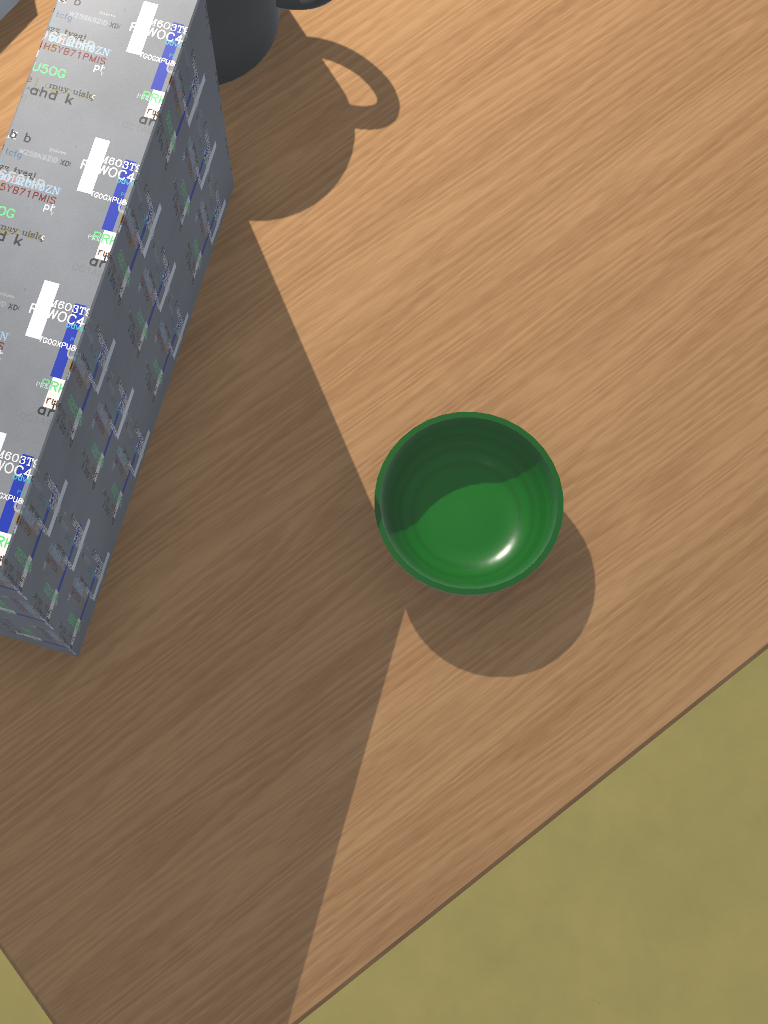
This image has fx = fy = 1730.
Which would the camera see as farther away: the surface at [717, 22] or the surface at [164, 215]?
surface at [717, 22]
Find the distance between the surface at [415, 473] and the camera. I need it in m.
0.873
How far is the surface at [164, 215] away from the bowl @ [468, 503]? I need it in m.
0.214
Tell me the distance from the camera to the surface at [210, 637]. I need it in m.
0.859
